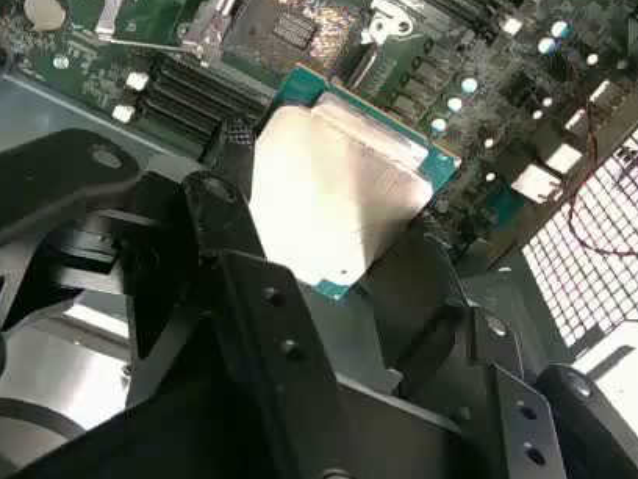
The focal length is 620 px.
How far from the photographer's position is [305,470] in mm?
64

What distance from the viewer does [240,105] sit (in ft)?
1.087

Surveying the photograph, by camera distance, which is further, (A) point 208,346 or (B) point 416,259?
(B) point 416,259

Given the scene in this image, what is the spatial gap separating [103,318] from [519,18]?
0.228 meters

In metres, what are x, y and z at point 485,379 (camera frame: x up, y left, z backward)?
(-0.022, -0.026, -0.100)

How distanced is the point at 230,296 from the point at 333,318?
0.777ft

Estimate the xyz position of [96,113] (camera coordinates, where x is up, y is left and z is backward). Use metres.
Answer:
(0.069, 0.121, -0.330)

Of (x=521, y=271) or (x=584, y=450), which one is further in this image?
(x=521, y=271)

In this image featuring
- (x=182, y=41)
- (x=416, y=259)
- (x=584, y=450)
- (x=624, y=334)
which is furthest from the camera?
(x=182, y=41)

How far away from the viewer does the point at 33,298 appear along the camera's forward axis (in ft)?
0.334

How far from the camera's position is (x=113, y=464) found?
6.3 cm

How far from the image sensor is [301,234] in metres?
0.146

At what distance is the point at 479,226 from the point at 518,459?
0.990 ft

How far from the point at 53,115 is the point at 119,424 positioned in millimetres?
282

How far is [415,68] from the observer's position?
321 mm

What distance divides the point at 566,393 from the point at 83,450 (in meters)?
0.083

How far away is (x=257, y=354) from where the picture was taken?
2.98 inches

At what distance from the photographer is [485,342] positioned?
11.3 centimetres

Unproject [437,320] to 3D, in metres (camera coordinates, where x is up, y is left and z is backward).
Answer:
(-0.016, -0.023, -0.126)

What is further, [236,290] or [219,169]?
[219,169]

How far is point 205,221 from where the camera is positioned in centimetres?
10.1

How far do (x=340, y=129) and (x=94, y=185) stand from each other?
0.061m

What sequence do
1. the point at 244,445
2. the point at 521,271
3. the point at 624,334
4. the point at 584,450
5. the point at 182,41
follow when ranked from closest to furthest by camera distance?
the point at 244,445, the point at 584,450, the point at 624,334, the point at 182,41, the point at 521,271
